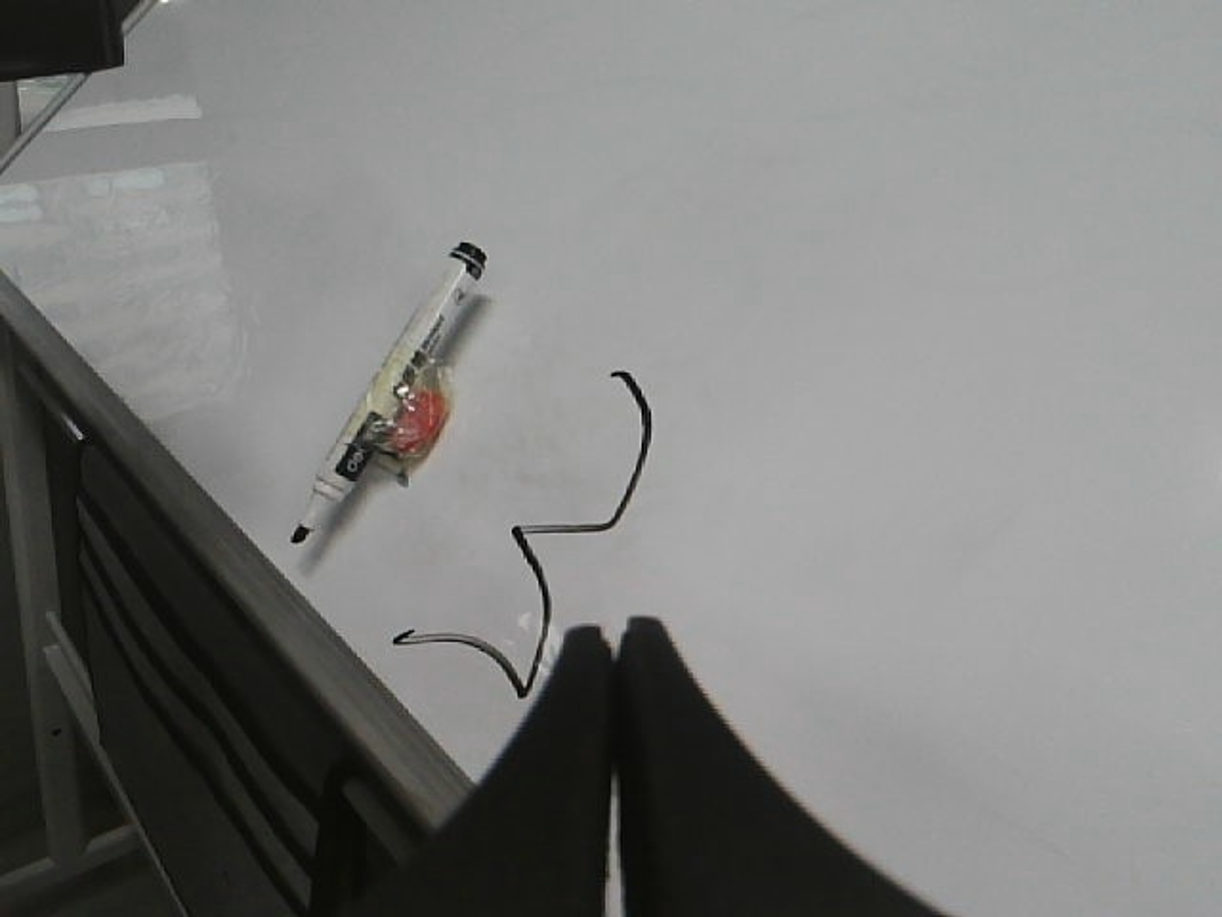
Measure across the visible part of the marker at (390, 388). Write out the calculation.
Actual size ~ 13.9 cm
Endpoints: (300, 542), (474, 246)
Size in the image = sqrt((474 - 300)**2 + (542 - 246)**2) = 343 px
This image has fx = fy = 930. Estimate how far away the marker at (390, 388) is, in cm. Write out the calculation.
Depth = focal length * actual size / size in the image = 930 * 13.9 / 343 = 37.7 cm
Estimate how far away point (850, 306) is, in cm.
31.3
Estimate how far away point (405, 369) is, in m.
0.370
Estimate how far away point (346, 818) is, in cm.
34.9
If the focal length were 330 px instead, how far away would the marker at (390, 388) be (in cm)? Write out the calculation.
Depth = focal length * actual size / size in the image = 330 * 13.9 / 343 = 13.4 cm
